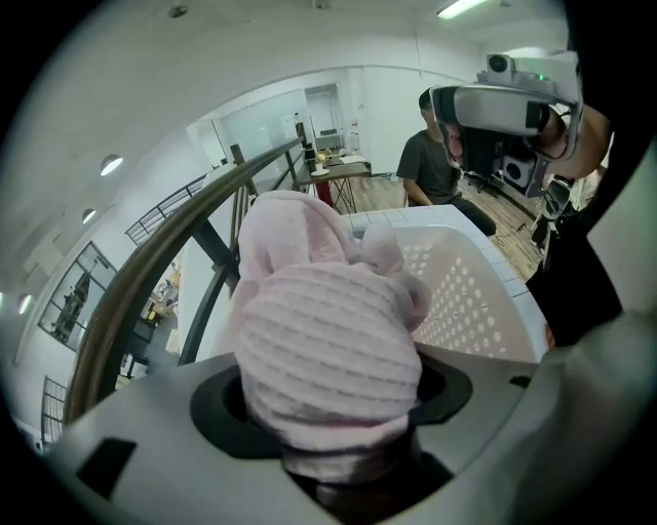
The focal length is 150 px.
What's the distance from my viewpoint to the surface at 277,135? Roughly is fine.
About 11 feet
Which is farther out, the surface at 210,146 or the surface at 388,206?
The surface at 210,146
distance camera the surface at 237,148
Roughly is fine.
About 8 feet
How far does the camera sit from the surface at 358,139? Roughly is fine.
About 11 feet
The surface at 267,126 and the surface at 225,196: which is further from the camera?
The surface at 267,126
